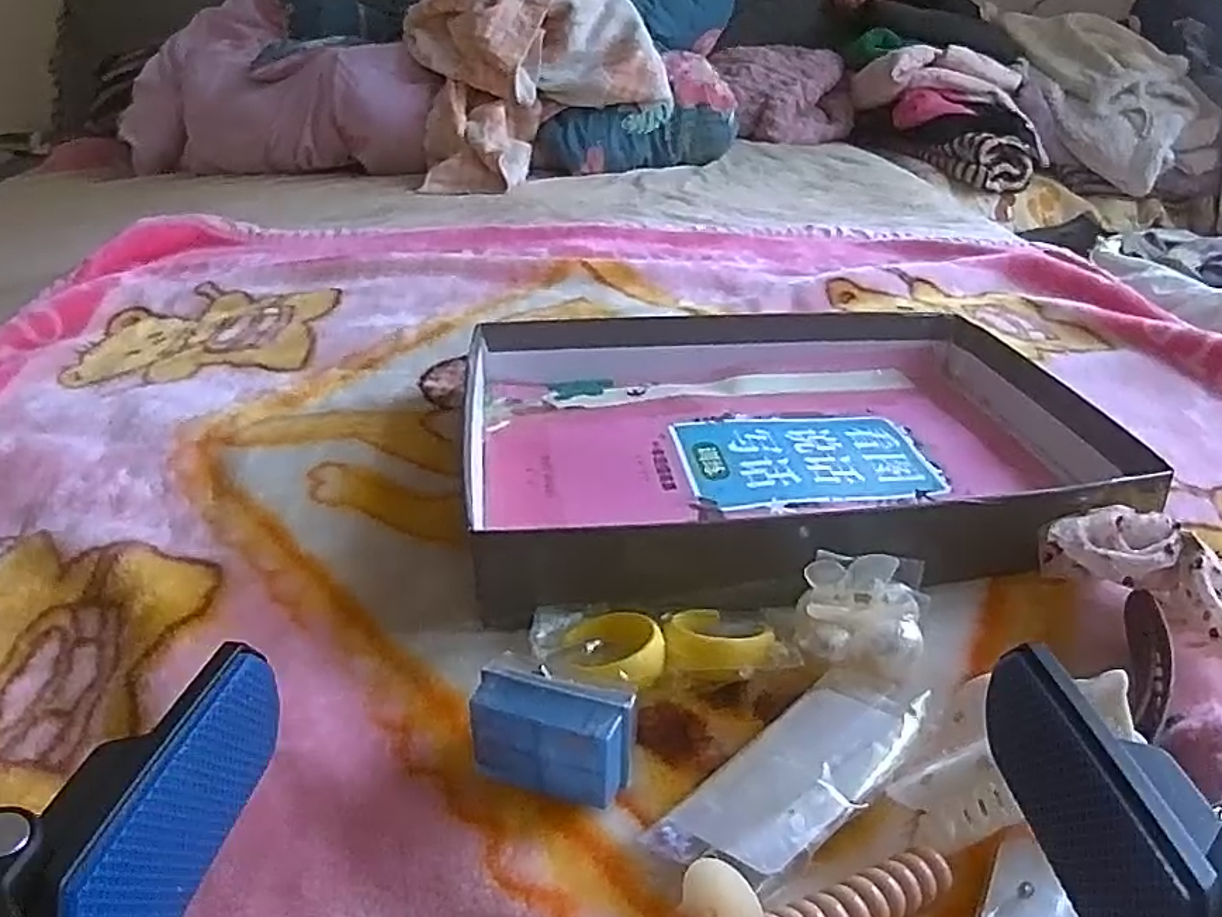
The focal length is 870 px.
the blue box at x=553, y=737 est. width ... 4.5 cm.
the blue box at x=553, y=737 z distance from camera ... 21.9 cm.
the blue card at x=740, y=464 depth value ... 41.1 cm.
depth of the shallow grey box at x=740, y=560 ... 30.3 cm.
